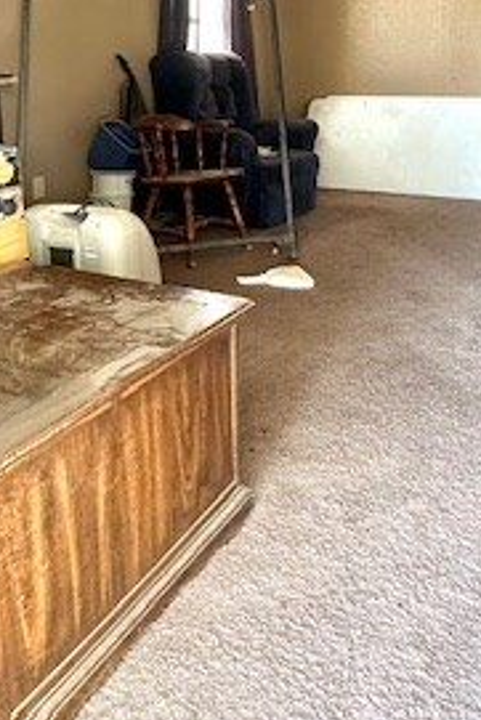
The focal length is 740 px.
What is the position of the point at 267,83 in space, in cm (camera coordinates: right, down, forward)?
(23, -234, 591)

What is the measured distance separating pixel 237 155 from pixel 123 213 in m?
1.69

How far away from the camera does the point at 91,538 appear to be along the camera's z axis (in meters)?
1.41

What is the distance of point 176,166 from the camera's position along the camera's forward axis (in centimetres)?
383

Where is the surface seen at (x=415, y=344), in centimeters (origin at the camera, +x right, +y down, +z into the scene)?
(67, -8, 288)

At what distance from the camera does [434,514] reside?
194cm

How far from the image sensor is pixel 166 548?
1.67 m

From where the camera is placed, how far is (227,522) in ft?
6.07

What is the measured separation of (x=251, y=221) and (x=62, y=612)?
3292mm

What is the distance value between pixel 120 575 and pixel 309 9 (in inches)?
221

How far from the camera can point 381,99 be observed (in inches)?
213

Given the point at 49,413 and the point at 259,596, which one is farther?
the point at 259,596

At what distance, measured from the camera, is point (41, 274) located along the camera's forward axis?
73.5 inches

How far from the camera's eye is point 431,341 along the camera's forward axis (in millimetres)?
2901

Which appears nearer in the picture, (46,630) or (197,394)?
(46,630)

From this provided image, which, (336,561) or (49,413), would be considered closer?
(49,413)

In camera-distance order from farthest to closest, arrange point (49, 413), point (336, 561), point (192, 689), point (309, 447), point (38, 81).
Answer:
1. point (38, 81)
2. point (309, 447)
3. point (336, 561)
4. point (192, 689)
5. point (49, 413)

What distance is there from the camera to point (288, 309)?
10.6 feet

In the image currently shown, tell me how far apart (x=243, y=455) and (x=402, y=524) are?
1.59ft

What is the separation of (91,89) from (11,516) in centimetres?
342

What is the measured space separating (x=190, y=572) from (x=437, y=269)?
2489mm

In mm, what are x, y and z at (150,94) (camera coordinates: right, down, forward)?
(-585, -1703, 4482)

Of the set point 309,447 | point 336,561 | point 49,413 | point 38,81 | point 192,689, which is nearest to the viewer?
point 49,413
